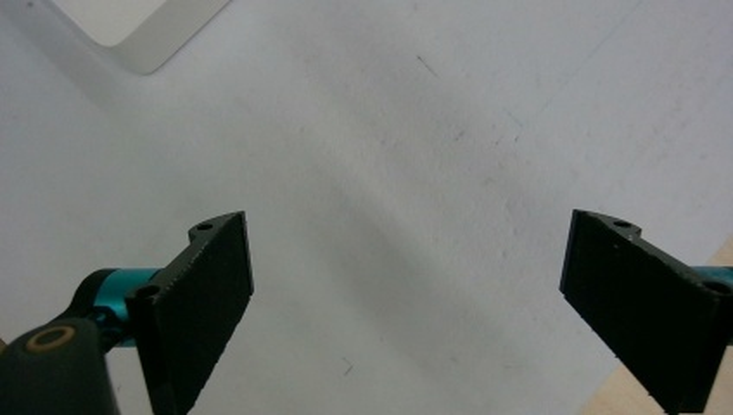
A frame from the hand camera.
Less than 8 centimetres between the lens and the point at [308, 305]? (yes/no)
No

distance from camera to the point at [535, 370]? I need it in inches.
Its depth is about 7.6 inches.

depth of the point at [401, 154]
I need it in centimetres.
I'd say 19.1 centimetres.

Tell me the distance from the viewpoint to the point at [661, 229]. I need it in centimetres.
The point at [661, 229] sits about 20.1 centimetres away.

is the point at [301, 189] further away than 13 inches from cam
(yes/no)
No

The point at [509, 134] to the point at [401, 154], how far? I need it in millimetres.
Somewhere around 58 millimetres.

